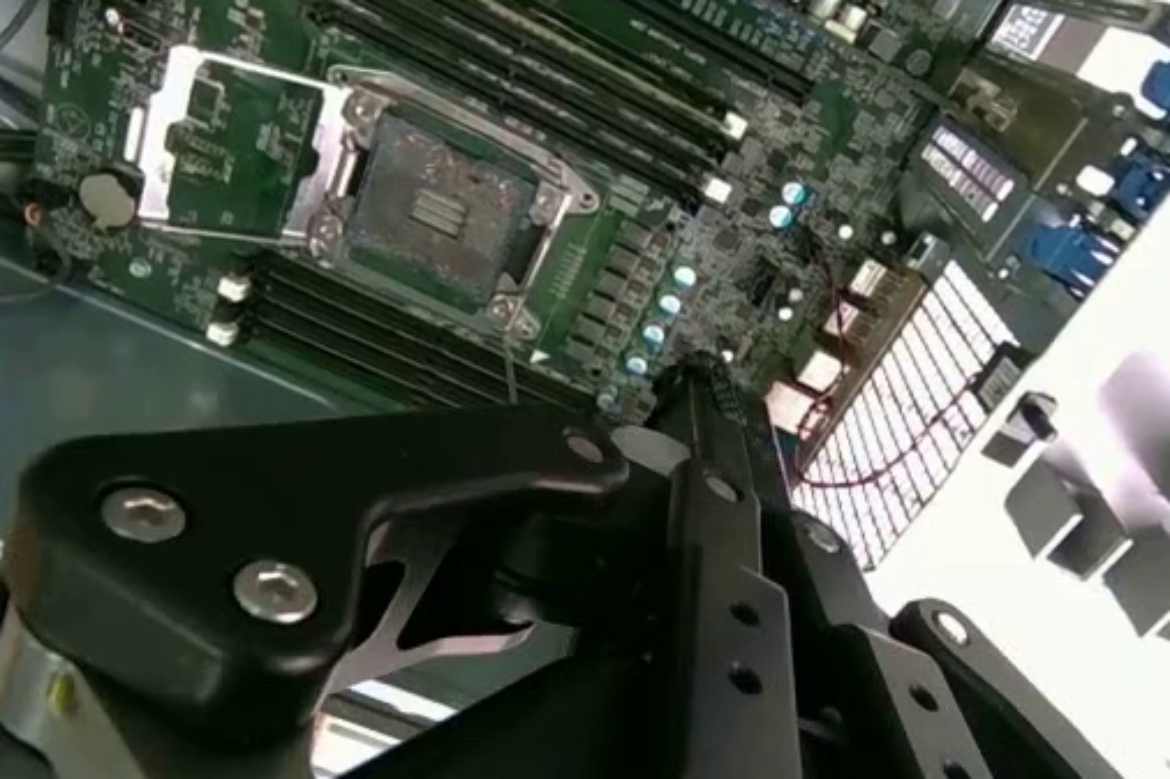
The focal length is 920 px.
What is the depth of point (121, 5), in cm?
30.9
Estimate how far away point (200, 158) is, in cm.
33.5
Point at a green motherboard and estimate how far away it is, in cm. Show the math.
Location: (424, 167)
Edge pixels: (35, 177), (900, 177)
Size in the image = 900 - 35 = 865 px
Actual size ≈ 32.2 cm
Depth = focal length × actual size / size in the image = 920 × 32.2 / 865 = 34.2 cm
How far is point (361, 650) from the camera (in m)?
0.096
